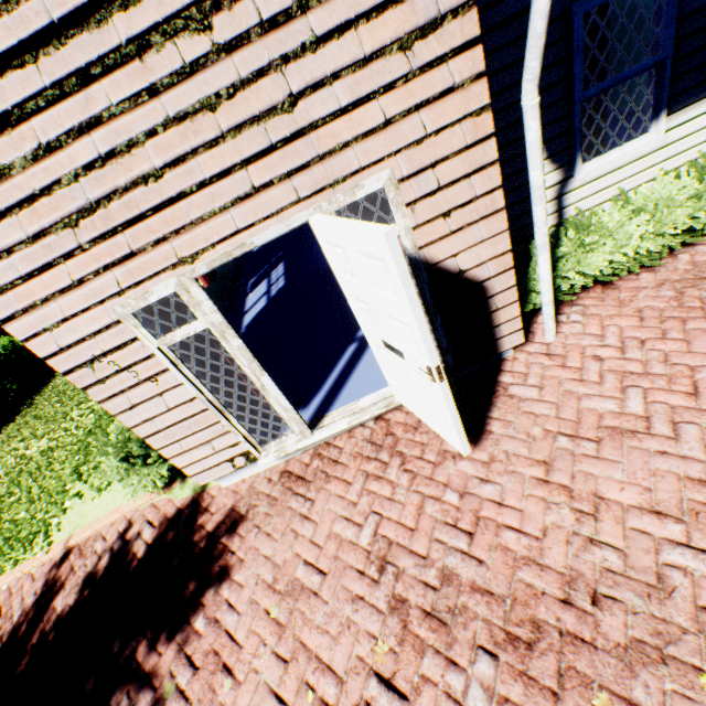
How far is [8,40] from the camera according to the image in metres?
1.97

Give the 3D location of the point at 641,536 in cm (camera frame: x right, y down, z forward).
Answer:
(201, 128, 246)

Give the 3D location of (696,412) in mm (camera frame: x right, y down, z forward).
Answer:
(2804, 482, 2881)

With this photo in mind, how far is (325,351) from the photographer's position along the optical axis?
210 inches

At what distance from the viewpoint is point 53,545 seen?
208 inches

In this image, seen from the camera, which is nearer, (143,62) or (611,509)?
(143,62)

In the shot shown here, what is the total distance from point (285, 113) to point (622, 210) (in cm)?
387

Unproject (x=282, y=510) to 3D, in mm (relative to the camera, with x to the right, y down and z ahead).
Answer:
(-773, 1734, 3895)

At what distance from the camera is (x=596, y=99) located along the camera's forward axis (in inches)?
160

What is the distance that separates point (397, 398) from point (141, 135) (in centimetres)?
319

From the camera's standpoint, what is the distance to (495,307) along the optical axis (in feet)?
11.8

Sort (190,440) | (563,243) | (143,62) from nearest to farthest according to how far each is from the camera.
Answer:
(143,62)
(190,440)
(563,243)

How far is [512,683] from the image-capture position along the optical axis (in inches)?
86.7

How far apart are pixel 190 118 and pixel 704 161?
17.4 ft

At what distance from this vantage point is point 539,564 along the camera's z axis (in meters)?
2.58

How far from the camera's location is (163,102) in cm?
223

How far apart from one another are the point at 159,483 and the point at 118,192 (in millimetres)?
3548

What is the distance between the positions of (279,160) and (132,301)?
1634mm

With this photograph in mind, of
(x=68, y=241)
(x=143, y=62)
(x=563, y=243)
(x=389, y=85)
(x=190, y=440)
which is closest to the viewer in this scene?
(x=143, y=62)

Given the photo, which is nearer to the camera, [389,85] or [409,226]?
[389,85]

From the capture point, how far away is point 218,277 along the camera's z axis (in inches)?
352

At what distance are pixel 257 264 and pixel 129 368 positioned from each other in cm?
724

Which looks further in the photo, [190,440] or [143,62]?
[190,440]
